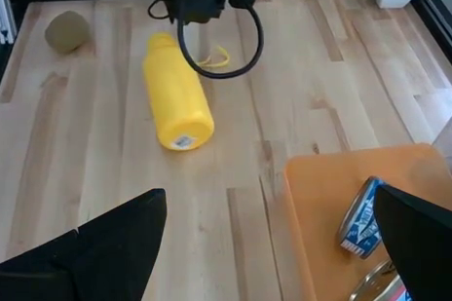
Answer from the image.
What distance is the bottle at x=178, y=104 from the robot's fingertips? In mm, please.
296 millimeters.
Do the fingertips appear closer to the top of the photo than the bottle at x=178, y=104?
No.
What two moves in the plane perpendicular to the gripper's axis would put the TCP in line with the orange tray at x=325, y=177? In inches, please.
The gripper should go 3 inches to the right and 4 inches down.
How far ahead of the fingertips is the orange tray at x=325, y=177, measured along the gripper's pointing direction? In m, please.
Estimated 0.26 meters.
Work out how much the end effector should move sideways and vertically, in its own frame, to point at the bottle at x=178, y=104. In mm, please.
In the gripper frame, pointing the fingers straight at the bottle at x=178, y=104 calls for a shift of 94 millimeters to the left and 28 millimeters down.
